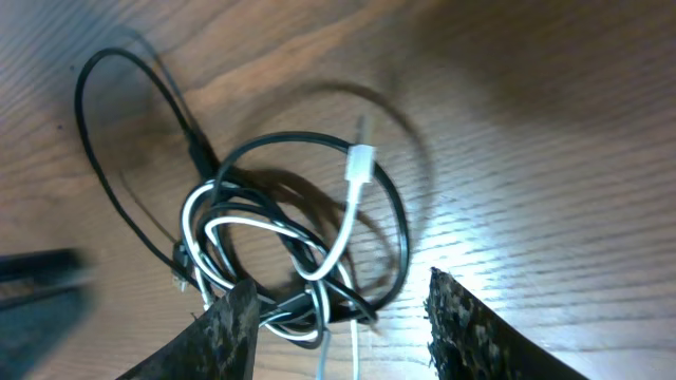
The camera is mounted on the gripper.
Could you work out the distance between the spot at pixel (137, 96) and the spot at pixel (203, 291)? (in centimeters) 14 cm
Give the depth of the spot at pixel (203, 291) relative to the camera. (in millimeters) 238 mm
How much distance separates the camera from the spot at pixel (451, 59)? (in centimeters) 14 cm
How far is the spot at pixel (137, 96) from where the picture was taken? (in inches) 9 in
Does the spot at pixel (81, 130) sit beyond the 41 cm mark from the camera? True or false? False
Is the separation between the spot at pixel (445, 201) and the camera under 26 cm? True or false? True
